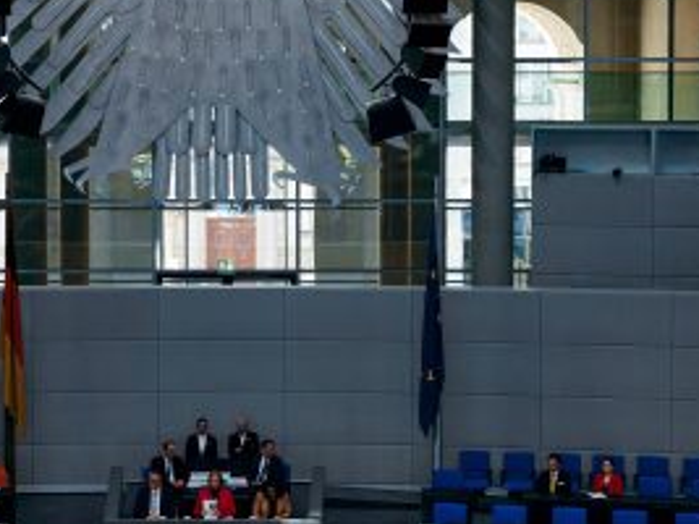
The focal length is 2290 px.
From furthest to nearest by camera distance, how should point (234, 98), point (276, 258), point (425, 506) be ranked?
point (276, 258) > point (425, 506) > point (234, 98)

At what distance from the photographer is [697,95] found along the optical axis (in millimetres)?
28688

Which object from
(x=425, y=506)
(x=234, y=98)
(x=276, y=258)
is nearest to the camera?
(x=234, y=98)

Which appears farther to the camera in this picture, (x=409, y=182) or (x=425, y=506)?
(x=409, y=182)

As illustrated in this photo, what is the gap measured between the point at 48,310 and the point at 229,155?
9.20m

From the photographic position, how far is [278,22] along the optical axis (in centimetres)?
1730

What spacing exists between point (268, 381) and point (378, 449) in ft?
4.95

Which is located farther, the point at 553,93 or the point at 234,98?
the point at 553,93

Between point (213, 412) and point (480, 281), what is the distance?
3.57 metres

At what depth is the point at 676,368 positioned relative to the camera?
26171mm

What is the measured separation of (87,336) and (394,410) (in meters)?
3.65

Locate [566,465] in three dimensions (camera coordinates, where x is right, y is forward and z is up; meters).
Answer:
(2.40, 25.46, -2.25)

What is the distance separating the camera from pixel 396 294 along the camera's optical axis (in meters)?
26.6

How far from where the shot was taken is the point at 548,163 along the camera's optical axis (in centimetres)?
2782

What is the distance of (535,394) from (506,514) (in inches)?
141

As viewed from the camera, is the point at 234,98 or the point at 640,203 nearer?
the point at 234,98

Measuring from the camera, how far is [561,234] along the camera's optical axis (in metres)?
27.6

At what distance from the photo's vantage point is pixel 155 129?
1735cm

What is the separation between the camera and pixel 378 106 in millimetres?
18713

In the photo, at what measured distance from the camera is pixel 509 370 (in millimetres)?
26417

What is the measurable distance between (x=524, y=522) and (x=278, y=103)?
6911 mm

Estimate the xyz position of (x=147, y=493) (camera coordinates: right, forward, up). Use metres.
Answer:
(-1.98, 22.37, -2.27)

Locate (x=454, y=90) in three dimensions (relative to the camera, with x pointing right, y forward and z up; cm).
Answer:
(129, 2849, 212)
